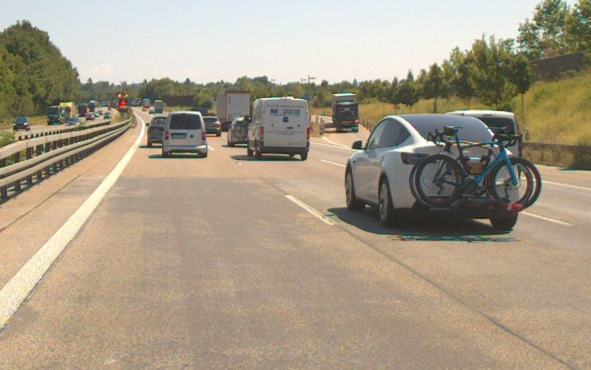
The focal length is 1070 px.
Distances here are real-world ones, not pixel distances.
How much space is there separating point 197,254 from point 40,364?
5606 mm

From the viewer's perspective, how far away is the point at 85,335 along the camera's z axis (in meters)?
7.44

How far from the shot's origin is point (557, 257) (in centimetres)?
1241

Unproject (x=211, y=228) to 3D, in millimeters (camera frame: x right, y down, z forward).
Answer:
(-1163, 573, 14882)

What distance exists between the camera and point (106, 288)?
951cm

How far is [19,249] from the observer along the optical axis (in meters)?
12.4

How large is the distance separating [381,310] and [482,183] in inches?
215

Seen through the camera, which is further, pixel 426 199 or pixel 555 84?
pixel 555 84

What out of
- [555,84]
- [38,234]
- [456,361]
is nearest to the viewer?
[456,361]

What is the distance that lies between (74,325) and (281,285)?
2621 mm

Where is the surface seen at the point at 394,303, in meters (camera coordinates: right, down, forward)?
(0.81, 0.93, 9.07)

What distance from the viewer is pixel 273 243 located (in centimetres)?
1333

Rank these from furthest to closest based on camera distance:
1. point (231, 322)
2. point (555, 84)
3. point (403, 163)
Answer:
point (555, 84) > point (403, 163) > point (231, 322)

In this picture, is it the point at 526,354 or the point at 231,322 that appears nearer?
the point at 526,354

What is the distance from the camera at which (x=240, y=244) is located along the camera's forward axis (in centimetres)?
1311

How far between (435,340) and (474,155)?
272 inches

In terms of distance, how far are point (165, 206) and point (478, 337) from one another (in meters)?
11.4

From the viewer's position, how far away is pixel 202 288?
9.84 meters

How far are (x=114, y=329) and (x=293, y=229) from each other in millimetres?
7466

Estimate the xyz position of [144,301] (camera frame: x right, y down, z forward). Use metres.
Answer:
(-1.26, 0.92, 8.98)

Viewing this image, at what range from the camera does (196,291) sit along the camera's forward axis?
951 centimetres

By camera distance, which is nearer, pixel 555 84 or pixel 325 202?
pixel 325 202

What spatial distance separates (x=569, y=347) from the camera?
757cm
